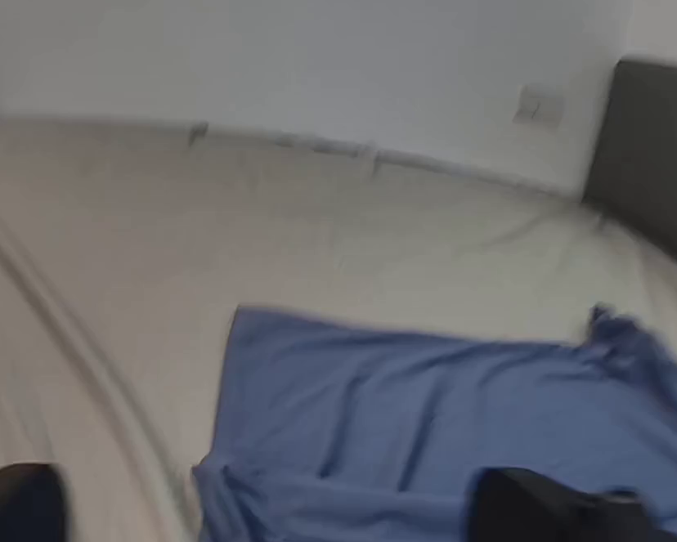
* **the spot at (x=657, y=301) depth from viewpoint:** 781 millimetres
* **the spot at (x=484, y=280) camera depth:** 705 millimetres
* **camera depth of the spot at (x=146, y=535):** 250 millimetres
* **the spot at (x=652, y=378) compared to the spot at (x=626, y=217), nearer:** the spot at (x=652, y=378)
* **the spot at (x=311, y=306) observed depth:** 544 millimetres
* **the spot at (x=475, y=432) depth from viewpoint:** 405 millimetres
